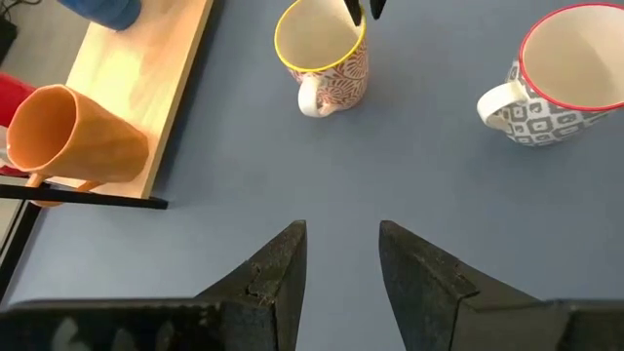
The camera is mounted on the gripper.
* **the spot at [361, 284] z-depth:** 0.313 m
* **range to the spot at [573, 58]:** 0.218 m
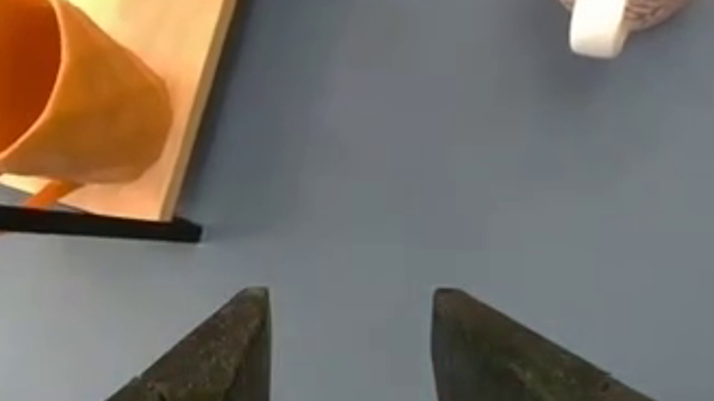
* **the spot at [502, 350] z-depth:** 0.084 m
* **range to the spot at [422, 48]:** 0.375 m
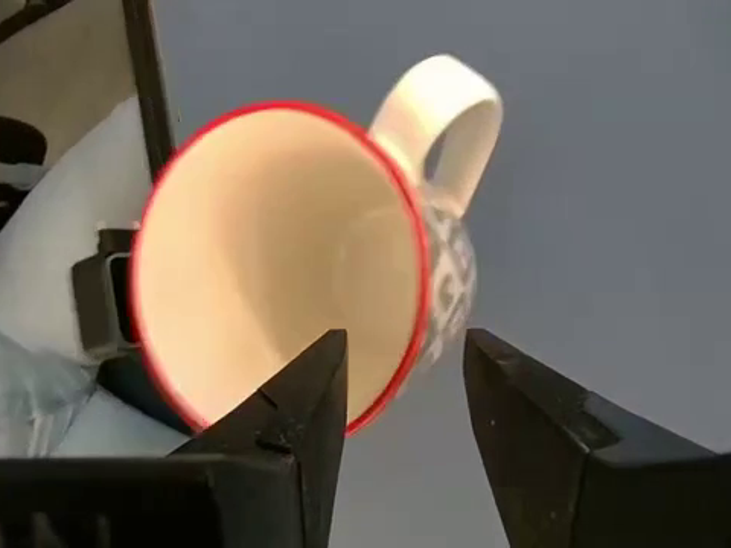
* **the spot at [692, 372] z-depth:** 0.183 m
* **range to the spot at [488, 448]:** 0.091 m
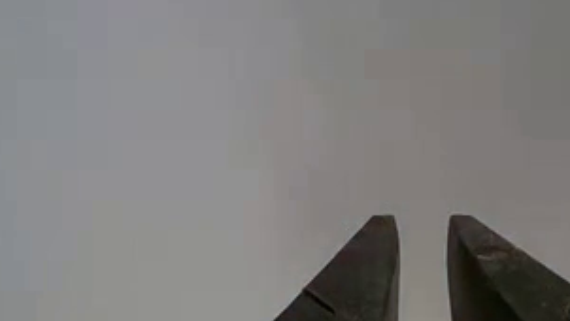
* **the spot at [100, 53] z-depth:** 0.246 m
* **range to the spot at [251, 97]:** 0.232 m
